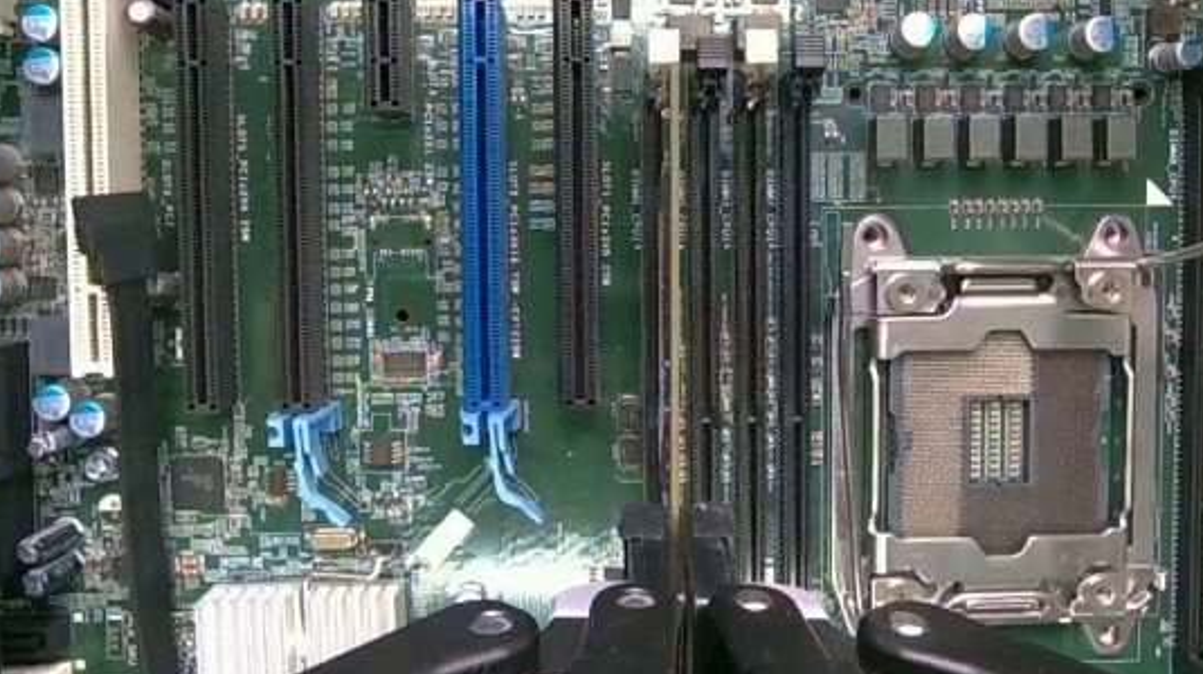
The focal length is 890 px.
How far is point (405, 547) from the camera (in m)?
0.203
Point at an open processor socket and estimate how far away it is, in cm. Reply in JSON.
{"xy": [1003, 430], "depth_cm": 20.2}
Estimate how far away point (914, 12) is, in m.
0.195
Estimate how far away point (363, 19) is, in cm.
19.2
